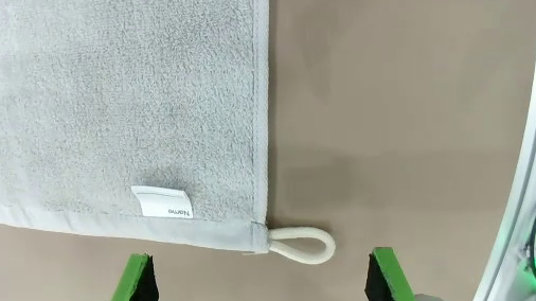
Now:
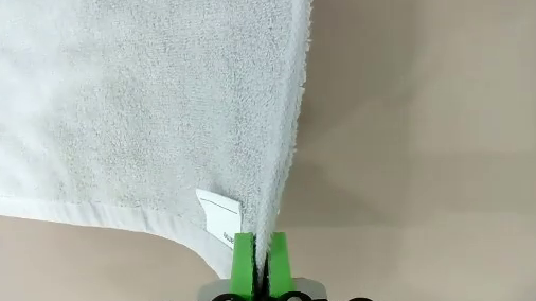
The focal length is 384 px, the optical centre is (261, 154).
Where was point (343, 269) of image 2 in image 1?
[255, 279]
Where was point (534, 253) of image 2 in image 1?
[459, 272]
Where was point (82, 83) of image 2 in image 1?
[4, 93]
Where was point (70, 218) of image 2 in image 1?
[4, 219]
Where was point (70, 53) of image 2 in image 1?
out of view
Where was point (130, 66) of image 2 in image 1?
[45, 78]
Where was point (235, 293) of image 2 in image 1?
out of view
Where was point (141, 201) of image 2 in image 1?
[62, 207]
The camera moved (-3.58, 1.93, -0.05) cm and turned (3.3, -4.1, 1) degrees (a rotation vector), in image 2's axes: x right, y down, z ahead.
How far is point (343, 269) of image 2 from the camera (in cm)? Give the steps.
Same point in image 1: (255, 279)
Lens distortion: too large to triangulate
Estimated depth ≈ 22.1 cm
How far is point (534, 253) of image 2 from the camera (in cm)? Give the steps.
Same point in image 1: (459, 272)
Lens distortion: too large to triangulate
Estimated depth ≈ 19.8 cm
